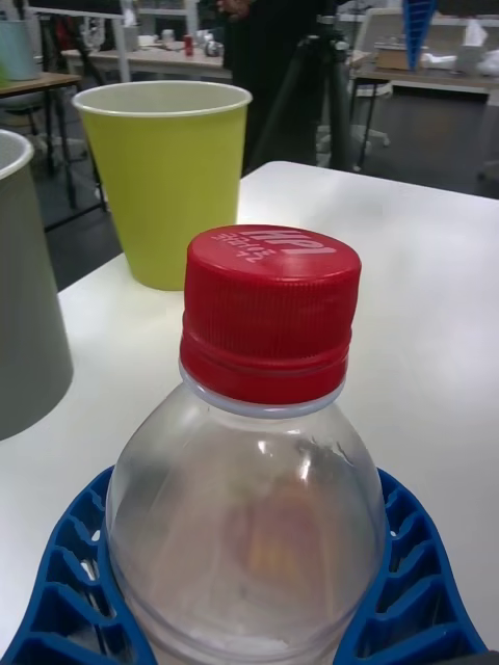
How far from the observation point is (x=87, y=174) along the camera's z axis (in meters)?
3.131

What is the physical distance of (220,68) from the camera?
2.126 m

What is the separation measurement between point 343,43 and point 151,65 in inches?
59.99

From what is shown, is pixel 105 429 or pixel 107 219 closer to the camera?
pixel 105 429

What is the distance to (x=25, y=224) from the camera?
1.020ft

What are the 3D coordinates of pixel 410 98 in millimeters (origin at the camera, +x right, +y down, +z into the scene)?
(2124, -3096, 5293)

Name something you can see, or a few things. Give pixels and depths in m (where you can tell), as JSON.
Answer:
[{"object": "plastic bottle", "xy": [251, 499]}, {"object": "gray bin", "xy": [26, 302], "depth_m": 0.333}]

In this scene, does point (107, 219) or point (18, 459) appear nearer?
point (18, 459)

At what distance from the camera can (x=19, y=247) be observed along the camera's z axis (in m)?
0.308

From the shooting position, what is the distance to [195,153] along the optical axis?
1.467 feet

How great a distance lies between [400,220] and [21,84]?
2.075 m

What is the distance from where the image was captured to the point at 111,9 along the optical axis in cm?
194.2

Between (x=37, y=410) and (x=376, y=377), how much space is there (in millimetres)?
351

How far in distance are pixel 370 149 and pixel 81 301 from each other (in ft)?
12.093

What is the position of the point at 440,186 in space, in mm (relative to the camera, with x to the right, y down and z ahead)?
(1390, -1071, 2928)

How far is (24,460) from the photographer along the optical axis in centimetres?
36.6

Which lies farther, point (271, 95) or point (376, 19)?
point (376, 19)

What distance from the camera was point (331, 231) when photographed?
72.7 cm
